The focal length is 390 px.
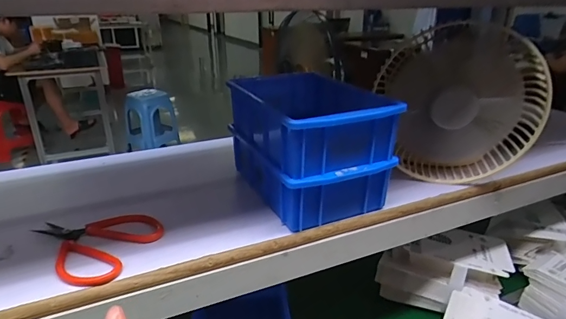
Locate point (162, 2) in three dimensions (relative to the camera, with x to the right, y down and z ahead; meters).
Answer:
(-0.085, -0.111, 0.273)

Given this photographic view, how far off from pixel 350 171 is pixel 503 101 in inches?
9.72

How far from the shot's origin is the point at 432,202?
0.466m

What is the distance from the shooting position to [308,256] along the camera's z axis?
48.0 cm

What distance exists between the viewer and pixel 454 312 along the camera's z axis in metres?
0.544

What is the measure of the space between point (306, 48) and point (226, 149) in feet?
2.321

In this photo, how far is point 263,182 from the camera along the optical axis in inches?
17.00

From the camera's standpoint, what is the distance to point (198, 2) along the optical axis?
0.285 meters

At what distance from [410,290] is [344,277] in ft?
0.335

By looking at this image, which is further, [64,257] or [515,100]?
[515,100]

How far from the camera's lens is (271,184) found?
1.354ft

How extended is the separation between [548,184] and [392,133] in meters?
0.323

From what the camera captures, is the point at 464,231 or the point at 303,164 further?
the point at 464,231

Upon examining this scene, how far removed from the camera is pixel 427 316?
0.589 meters

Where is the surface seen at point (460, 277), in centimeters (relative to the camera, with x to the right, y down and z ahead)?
(26.0, 17.3, 56.8)

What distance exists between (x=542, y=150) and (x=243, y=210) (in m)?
0.635

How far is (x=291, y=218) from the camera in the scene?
1.300ft

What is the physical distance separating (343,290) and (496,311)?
8.57 inches

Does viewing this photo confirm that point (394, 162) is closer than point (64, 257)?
No

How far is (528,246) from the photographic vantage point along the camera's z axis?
64.2 cm

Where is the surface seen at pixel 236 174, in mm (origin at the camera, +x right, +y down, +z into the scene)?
(-63, 20, 527)

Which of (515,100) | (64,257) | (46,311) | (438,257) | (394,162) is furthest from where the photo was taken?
(438,257)

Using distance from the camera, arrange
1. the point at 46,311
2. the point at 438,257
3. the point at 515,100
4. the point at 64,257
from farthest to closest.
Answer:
the point at 438,257 > the point at 515,100 > the point at 64,257 > the point at 46,311
